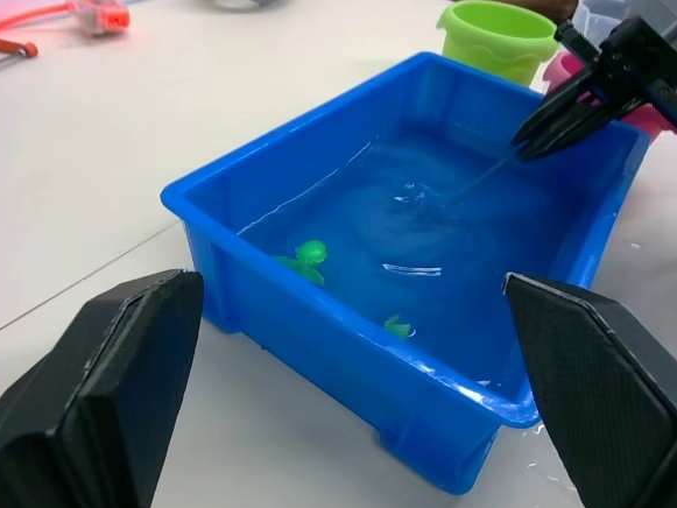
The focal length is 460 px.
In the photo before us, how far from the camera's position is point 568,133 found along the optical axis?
0.309 meters

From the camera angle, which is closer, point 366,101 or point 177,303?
point 177,303

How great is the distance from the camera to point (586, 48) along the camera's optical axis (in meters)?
0.289

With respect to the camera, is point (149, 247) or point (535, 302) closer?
point (535, 302)

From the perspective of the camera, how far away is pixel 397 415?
207mm

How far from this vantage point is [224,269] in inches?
8.88

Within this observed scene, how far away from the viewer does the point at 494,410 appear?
0.157 m

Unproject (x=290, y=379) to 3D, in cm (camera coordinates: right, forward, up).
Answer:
(-2.6, 24.1, -6.7)

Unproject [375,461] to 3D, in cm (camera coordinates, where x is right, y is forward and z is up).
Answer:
(1.7, 21.5, -9.9)

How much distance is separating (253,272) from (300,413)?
0.257 feet

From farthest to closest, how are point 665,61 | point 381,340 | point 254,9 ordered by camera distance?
1. point 254,9
2. point 665,61
3. point 381,340

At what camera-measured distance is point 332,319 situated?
0.182 metres

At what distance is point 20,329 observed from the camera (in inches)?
9.88

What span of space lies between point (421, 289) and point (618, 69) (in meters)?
0.183

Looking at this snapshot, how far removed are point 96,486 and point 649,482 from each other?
0.240 ft

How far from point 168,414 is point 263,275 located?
121 mm

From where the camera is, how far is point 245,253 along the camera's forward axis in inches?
7.88

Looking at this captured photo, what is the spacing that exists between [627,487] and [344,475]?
0.548 feet

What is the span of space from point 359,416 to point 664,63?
10.62 inches

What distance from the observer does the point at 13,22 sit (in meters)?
0.560

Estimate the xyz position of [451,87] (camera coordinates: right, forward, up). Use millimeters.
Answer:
(102, 414, 150)

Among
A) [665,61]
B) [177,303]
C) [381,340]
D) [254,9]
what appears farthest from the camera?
[254,9]

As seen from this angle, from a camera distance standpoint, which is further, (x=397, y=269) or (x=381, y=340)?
(x=397, y=269)
